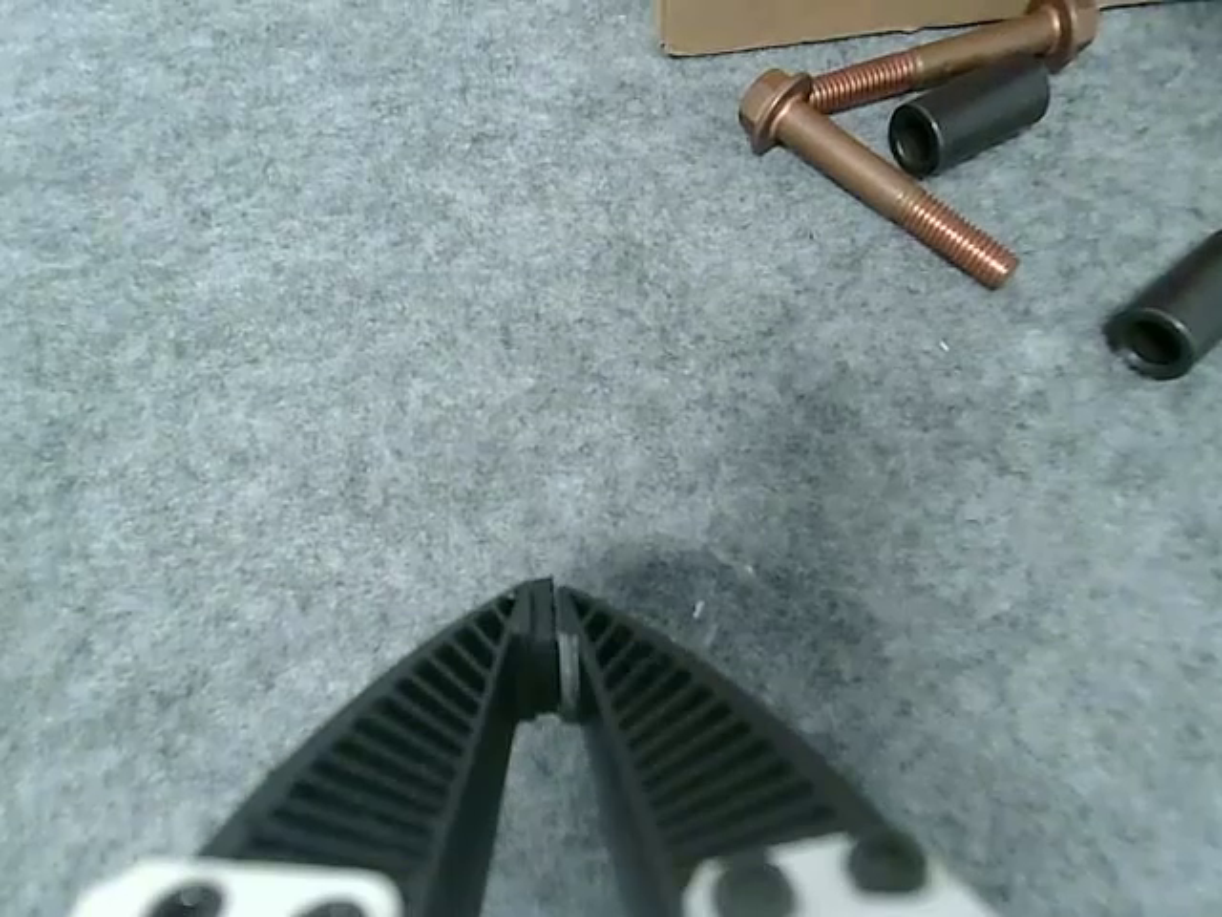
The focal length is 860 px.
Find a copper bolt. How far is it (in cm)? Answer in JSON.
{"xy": [774, 113], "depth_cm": 20.5}
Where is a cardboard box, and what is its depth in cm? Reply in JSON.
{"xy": [697, 27], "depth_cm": 22.5}
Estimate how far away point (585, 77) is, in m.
0.230
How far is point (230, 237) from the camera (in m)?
0.209
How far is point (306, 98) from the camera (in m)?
0.229
